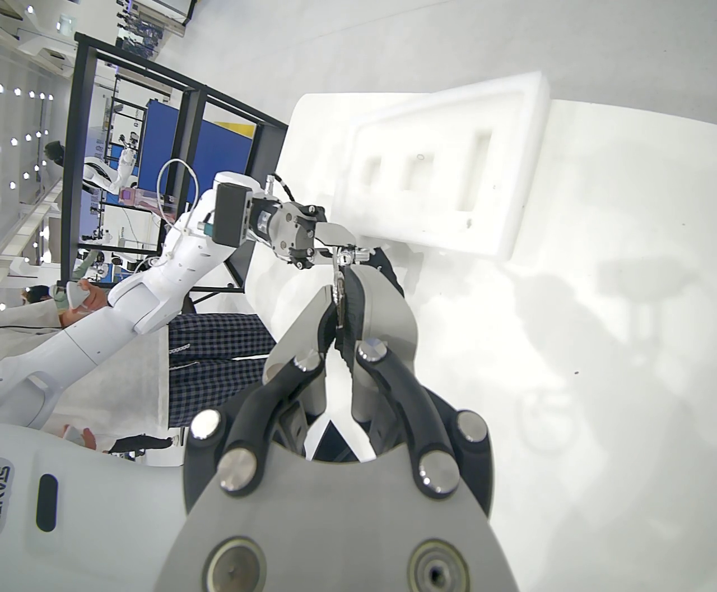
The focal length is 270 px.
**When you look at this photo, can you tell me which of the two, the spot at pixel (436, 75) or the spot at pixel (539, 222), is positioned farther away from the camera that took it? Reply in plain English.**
The spot at pixel (436, 75) is more distant.

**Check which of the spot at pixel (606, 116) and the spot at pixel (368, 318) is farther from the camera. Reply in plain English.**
Probably the spot at pixel (606, 116).

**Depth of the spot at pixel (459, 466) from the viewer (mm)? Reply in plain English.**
It's 62 millimeters away.

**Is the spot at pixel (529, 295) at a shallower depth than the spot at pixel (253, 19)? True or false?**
True.

